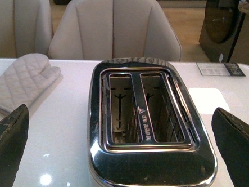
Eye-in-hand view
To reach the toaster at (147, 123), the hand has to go right.
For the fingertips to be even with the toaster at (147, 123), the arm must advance 15 centimetres.
